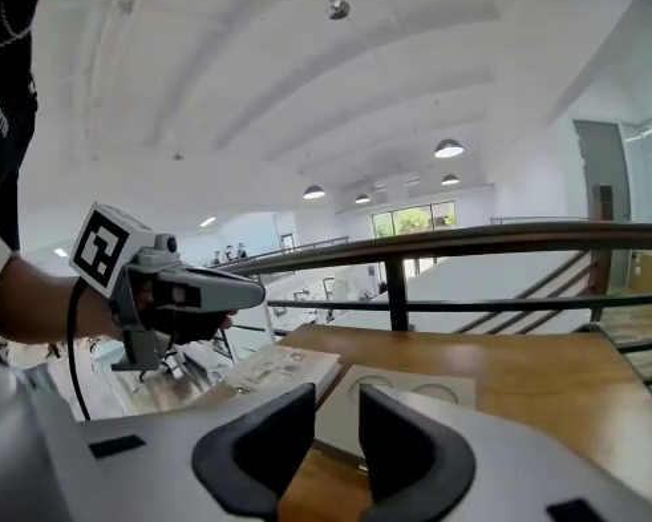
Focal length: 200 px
**Question:** Let me check the distance from the box at [340, 413] to the point at [206, 343].
**Answer:** 158 cm

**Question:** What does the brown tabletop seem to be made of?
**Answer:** Wood

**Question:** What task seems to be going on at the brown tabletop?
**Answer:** Handling books or flat boxes with grippers

**Question:** Roughly how far is the point at [401, 110] from the point at [515, 249] in the actual scene?
**Answer:** 483 cm

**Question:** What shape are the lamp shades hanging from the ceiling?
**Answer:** Dome-shaped

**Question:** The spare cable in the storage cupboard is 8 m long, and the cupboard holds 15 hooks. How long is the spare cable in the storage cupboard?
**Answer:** 8 m

